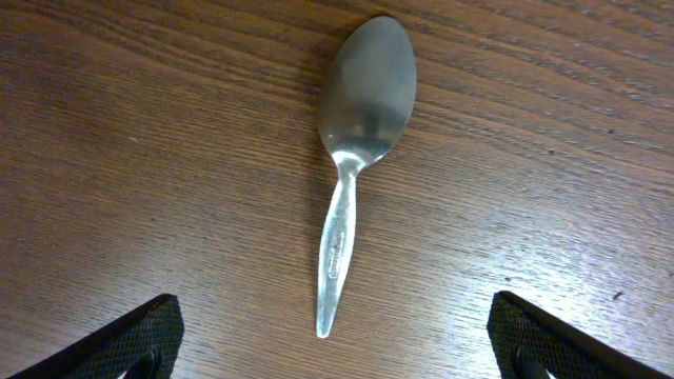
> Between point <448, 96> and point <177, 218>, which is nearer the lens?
Point <448, 96>.
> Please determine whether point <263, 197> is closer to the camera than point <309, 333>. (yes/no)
Yes.
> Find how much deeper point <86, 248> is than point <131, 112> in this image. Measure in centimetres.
2.5 cm.
